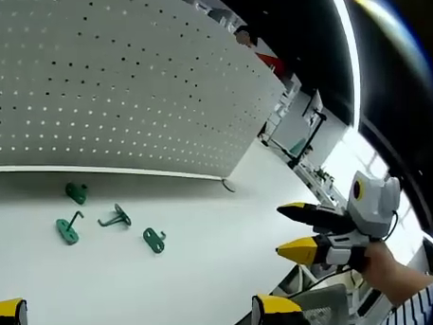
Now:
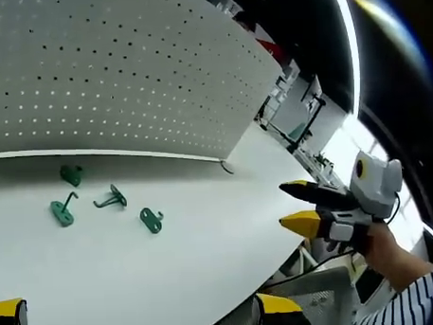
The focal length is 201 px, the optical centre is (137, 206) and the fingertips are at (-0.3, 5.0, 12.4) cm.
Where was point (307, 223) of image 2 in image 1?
[304, 251]
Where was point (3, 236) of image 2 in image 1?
[8, 251]
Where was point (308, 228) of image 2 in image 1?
[305, 256]
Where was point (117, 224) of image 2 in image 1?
[121, 243]
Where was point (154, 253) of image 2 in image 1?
[156, 273]
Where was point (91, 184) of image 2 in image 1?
[96, 202]
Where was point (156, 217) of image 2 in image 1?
[158, 237]
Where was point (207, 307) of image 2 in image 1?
out of view
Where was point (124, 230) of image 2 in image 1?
[127, 250]
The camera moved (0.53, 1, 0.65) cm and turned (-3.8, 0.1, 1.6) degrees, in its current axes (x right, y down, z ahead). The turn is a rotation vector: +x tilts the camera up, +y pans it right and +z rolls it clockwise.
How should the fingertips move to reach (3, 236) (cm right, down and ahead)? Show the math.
Same point in image 1: (8, 251)
Lens distortion: too large to triangulate
Depth by eye ≈ 22.4 cm
Right of the camera ≈ -18.1 cm
Down from the camera ≈ 4.0 cm
From the fingertips = (right, down, depth) - fingertips = (-18.1, 4.0, 22.4) - (-0.3, 5.0, 12.4) = (-17.8, -1.0, 10.0) cm
Is that point where the fingertips would close? no
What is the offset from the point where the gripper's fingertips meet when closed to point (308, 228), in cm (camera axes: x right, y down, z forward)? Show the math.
Same point in image 1: (305, 256)
Lens distortion: too large to triangulate
Depth by eye ≈ 15.6 cm
Right of the camera ≈ 18.2 cm
Down from the camera ≈ 2.3 cm
From the fingertips = (right, down, depth) - fingertips = (18.2, 2.3, 15.6) - (-0.3, 5.0, 12.4) = (18.5, -2.7, 3.2) cm
Is that point where the fingertips would close? no
